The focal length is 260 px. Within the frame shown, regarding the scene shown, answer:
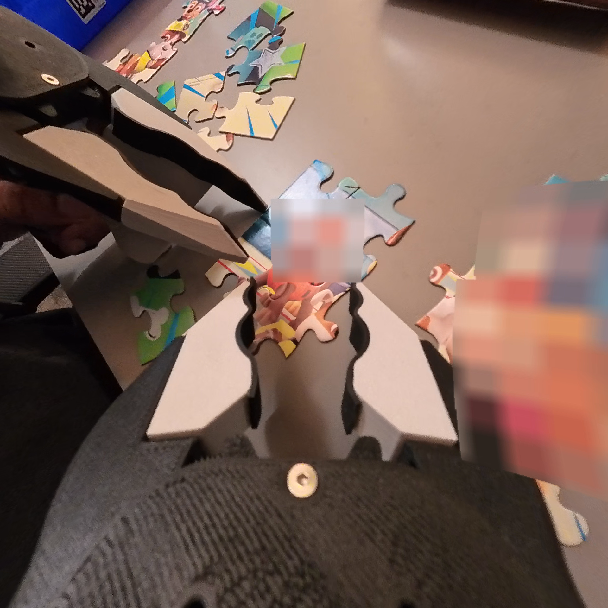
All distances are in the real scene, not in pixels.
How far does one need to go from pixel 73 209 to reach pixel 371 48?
0.825 ft

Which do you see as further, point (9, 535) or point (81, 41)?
point (81, 41)

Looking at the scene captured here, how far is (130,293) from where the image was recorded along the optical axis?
0.652 feet

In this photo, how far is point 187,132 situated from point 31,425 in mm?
196

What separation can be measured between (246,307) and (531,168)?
0.597 feet

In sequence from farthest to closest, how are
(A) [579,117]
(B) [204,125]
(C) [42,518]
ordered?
(B) [204,125]
(A) [579,117]
(C) [42,518]

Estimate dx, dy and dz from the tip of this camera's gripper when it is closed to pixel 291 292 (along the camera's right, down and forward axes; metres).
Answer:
(-0.008, 0.007, 0.013)

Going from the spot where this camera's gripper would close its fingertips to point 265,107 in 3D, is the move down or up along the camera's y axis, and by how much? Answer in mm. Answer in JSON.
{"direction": "up", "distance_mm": 154}

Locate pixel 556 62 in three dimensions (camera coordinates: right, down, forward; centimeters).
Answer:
(16.3, -15.5, 16.4)

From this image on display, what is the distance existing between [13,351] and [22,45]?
0.562 ft

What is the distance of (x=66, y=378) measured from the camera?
0.176 metres

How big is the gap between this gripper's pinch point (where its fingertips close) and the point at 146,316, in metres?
0.124

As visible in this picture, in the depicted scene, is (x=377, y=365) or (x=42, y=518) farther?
(x=42, y=518)

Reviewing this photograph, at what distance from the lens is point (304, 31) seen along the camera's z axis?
0.777 ft

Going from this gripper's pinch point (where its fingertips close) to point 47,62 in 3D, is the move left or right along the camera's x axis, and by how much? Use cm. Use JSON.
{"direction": "left", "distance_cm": 12.1}

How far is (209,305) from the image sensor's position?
17.8 cm

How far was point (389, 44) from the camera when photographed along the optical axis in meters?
0.205

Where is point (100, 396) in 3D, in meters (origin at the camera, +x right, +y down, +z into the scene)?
(-0.140, 0.064, 0.176)

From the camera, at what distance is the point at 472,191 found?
0.154m

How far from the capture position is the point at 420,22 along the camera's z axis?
20.3 centimetres

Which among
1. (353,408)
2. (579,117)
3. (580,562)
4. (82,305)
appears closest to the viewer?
(353,408)

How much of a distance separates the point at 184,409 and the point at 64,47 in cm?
19.3

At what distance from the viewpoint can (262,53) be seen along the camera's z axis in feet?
0.790

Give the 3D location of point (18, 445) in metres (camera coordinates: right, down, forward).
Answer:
(-0.152, 0.076, 0.136)

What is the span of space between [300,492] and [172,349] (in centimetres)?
6.0

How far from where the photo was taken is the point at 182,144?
0.504ft

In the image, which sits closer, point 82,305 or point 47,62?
point 47,62
